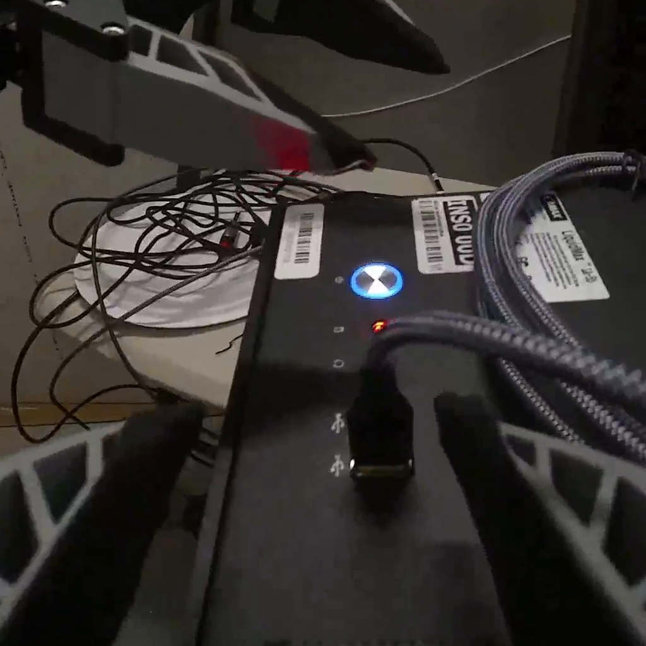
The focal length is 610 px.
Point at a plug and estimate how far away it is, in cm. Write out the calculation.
Location: (381, 440)
Opposite edges: (375, 367), (384, 482)
Apparent size = sqrt((384 - 375)^2 + (482 - 367)^2) = 115 px
Physical size: about 2.8 cm
Depth = focal length * physical size / apparent size = 610 * 2.8 / 115 = 14.9 cm
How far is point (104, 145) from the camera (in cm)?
16.3
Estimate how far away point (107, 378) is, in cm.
105.8
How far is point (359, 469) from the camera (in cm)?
14.8
